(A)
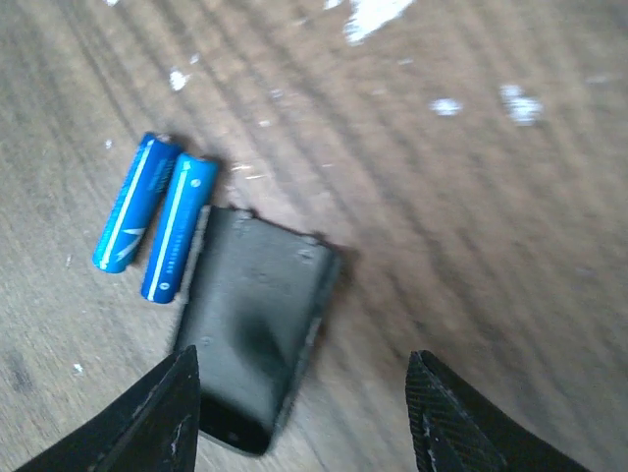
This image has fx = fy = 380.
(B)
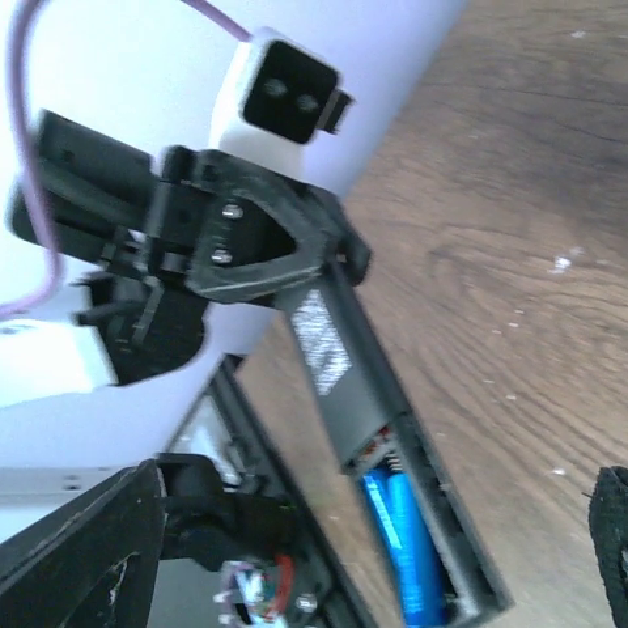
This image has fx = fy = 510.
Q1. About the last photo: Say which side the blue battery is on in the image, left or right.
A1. right

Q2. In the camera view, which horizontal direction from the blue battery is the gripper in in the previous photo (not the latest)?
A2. right

